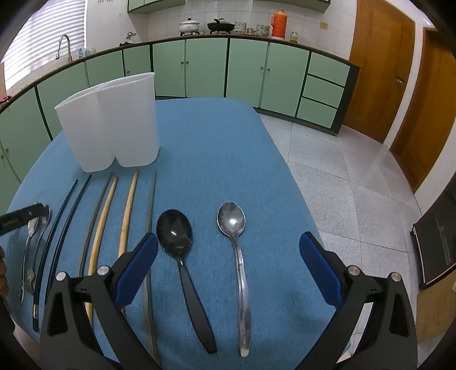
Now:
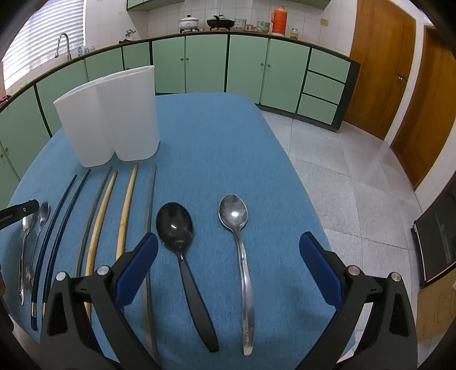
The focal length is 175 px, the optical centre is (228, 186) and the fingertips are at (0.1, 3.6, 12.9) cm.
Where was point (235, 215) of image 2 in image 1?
[233, 222]
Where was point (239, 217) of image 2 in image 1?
[237, 224]
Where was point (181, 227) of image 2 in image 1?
[181, 234]
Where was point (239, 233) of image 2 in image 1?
[237, 239]
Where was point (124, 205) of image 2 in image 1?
[125, 211]
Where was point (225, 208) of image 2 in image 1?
[224, 215]
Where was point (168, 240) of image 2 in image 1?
[168, 246]
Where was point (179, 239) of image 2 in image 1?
[179, 245]
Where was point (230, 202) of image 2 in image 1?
[229, 209]
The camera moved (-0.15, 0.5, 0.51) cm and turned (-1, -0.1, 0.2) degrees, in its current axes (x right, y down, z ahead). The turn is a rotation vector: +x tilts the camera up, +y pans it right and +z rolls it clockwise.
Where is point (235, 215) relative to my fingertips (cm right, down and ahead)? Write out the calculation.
Match in image 1: (233, 222)
Lens distortion: small
Without the rotation = (233, 222) rotated by (1, 0.1, -0.2) degrees = (233, 219)
Shift in y = 219 − 215 = 4 px, too small to triangulate
Depth by eye ≈ 16.1 cm
Right of the camera = (x − centre x) × depth / focal length = (235 − 228) × 16.1 / 175 = 0.6 cm
Down from the camera = (y − centre y) × depth / focal length = (215 − 186) × 16.1 / 175 = 2.7 cm
From the fingertips = (right, down, depth) − fingertips = (0.6, 2.7, 16.1) − (0.1, 3.6, 12.9) = (0.5, -0.9, 3.2) cm
Between the fingers? no
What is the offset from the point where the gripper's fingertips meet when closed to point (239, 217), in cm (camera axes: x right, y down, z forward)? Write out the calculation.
Match in image 1: (237, 224)
Lens distortion: small
Without the rotation = (237, 224) rotated by (1, 0.1, -0.2) degrees = (237, 221)
Shift in y = 221 − 217 = 4 px, too small to triangulate
Depth by eye ≈ 16.1 cm
Right of the camera = (x − centre x) × depth / focal length = (239 − 228) × 16.1 / 175 = 1.0 cm
Down from the camera = (y − centre y) × depth / focal length = (217 − 186) × 16.1 / 175 = 2.9 cm
From the fingertips = (right, down, depth) − fingertips = (1.0, 2.9, 16.1) − (0.1, 3.6, 12.9) = (0.9, -0.7, 3.2) cm
Between the fingers? no
